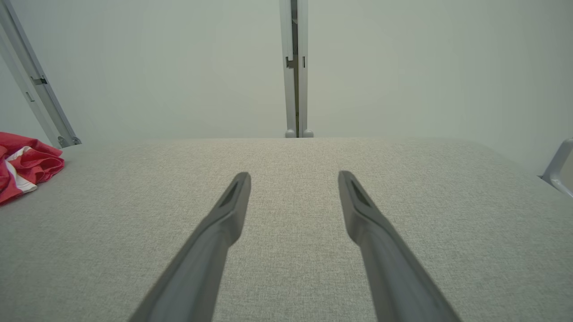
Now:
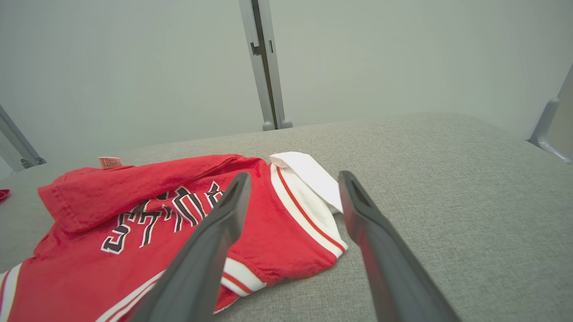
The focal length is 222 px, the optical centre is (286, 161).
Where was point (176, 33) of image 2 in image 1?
[219, 41]
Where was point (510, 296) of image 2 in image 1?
[500, 293]
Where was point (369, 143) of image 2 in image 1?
[389, 159]
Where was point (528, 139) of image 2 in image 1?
[541, 176]
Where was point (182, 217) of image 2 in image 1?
hidden
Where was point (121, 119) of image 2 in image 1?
[156, 111]
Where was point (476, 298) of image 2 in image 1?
[472, 291]
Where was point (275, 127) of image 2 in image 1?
[297, 135]
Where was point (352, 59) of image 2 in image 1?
[377, 81]
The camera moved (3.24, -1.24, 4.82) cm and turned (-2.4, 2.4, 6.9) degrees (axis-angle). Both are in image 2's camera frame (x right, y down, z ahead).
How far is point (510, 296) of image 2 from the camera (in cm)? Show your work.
In image 1: (500, 293)
Lens distortion: too large to triangulate
Depth by eye ≈ 15.5 cm
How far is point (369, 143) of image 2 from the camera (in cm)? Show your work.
In image 1: (389, 159)
Lens distortion: small
Corrected for the turn = (389, 159) rotated by (2.4, -2.4, -6.9) degrees = (377, 138)
Disparity in x = 377 − 369 = 8 px, too small to triangulate
Depth by eye ≈ 35.1 cm
